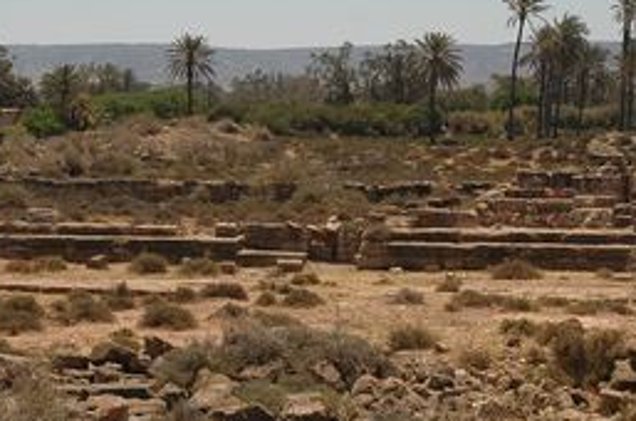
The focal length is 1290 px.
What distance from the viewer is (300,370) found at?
14351mm

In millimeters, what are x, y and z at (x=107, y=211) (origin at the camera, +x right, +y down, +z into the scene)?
(-6022, 35, 36776)

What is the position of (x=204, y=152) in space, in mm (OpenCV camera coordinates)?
(-4812, -2457, 54294)

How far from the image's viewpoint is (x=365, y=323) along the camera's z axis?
19082 mm

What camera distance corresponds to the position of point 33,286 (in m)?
22.8

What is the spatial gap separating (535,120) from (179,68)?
2124 centimetres

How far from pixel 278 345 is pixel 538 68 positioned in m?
65.1

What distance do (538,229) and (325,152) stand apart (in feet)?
96.9

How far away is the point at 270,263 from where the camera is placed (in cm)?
2628

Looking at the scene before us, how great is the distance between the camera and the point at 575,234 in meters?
26.9

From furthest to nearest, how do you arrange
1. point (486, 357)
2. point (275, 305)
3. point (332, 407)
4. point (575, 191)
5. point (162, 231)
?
point (575, 191)
point (162, 231)
point (275, 305)
point (486, 357)
point (332, 407)

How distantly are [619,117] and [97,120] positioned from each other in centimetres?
3157

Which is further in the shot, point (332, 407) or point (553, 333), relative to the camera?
point (553, 333)

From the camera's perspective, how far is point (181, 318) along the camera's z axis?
1891cm

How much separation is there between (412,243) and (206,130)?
3480cm

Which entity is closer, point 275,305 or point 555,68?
point 275,305

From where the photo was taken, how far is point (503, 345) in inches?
677

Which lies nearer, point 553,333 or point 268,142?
point 553,333

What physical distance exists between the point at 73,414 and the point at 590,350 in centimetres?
629

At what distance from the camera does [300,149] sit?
58.3 metres

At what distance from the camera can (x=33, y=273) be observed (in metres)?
25.1

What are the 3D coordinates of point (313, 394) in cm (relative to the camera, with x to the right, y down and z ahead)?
(-5, 181, 1275)

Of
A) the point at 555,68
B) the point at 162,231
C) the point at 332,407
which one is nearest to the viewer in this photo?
the point at 332,407
